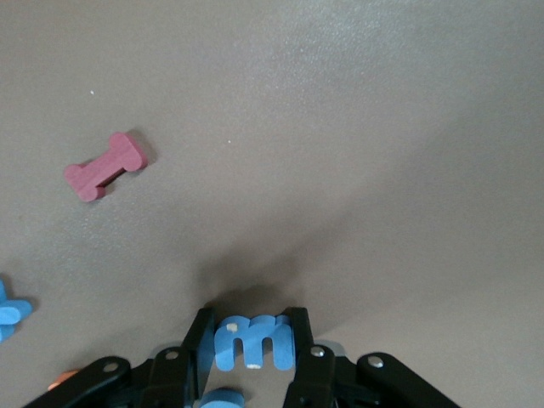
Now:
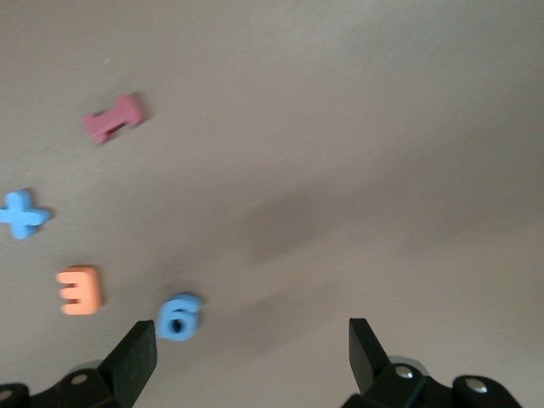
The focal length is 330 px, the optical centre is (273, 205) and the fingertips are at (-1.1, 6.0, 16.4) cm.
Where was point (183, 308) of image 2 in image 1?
out of view
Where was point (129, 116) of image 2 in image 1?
[128, 161]
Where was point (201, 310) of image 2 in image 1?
out of view
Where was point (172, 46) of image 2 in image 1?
[176, 62]
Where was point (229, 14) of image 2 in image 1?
[246, 12]
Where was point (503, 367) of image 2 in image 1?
out of view
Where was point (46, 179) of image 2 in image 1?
[24, 259]
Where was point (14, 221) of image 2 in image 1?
out of view
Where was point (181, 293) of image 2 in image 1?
[218, 389]
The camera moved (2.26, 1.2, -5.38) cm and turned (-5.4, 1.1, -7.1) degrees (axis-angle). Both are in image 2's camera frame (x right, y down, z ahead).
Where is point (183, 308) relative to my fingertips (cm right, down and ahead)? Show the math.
Same point in image 1: out of view, so can't triangulate
Depth ≈ 22.1 cm
Right of the camera = (x - centre x) · depth / focal length = (183 - 273) · 22.1 / 330 = -6.0 cm
Down from the camera = (y - centre y) · depth / focal length = (308 - 205) · 22.1 / 330 = 6.9 cm
Offset = (right, down, depth) - fingertips = (-6.0, 6.9, 22.1) - (-1.1, 6.0, 16.4) = (-4.9, 0.9, 5.7) cm
Between the fingers? no
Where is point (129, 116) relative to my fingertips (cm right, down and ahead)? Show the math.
Same point in image 1: (128, 161)
Lens distortion: small
Without the rotation = (128, 161) rotated by (5.4, -1.1, 7.1) degrees = (126, 110)
Shift in y = 110 - 116 = -6 px, too small to triangulate
Depth ≈ 18.4 cm
Right of the camera = (x - centre x) · depth / focal length = (129 - 273) · 18.4 / 330 = -8.0 cm
Down from the camera = (y - centre y) · depth / focal length = (116 - 205) · 18.4 / 330 = -5.0 cm
Offset = (right, down, depth) - fingertips = (-8.0, -5.0, 18.4) - (-1.1, 6.0, 16.4) = (-6.9, -11.0, 2.0) cm
Between the fingers? no
